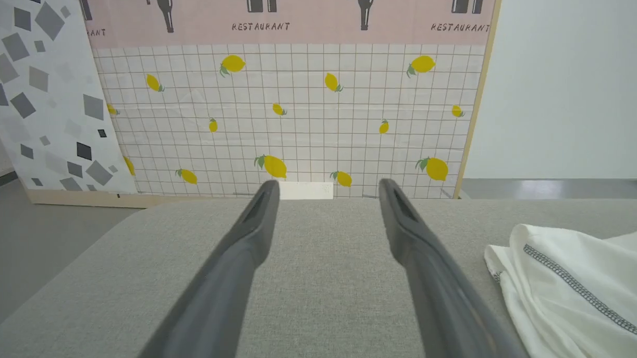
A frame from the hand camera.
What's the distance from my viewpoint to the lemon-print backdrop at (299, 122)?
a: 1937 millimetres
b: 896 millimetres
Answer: b
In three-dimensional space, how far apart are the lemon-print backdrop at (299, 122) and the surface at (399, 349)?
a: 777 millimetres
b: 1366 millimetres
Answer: a
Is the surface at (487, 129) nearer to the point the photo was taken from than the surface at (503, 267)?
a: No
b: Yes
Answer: a
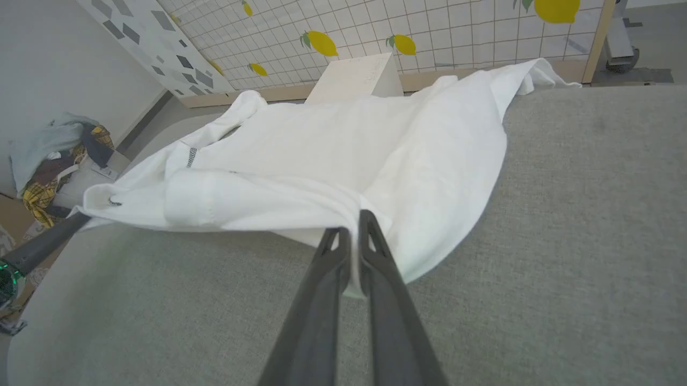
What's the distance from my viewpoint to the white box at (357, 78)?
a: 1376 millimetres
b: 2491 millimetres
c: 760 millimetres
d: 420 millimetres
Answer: c
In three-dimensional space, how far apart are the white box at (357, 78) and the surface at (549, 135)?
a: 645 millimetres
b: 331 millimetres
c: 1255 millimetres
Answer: a
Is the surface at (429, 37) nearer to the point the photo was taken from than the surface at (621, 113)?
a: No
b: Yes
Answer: a
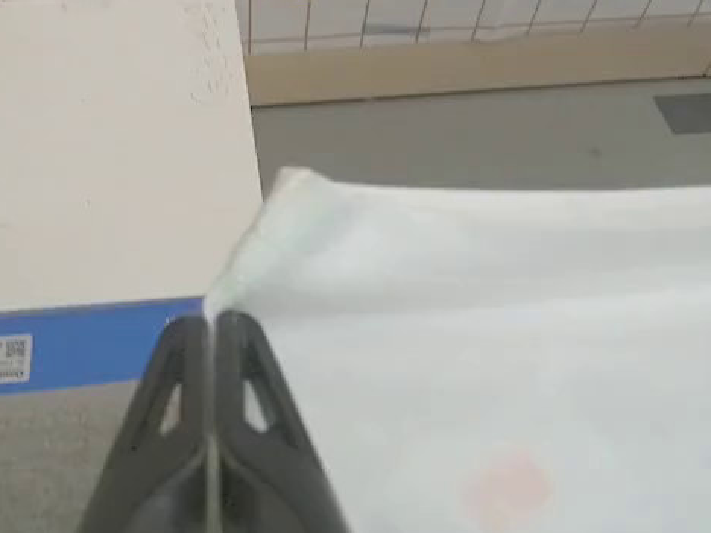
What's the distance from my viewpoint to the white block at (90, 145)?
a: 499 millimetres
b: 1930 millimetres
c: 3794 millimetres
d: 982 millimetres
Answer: a
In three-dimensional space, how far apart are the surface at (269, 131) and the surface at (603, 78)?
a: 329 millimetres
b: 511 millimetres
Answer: a
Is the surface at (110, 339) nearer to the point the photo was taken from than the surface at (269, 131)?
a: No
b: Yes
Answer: b
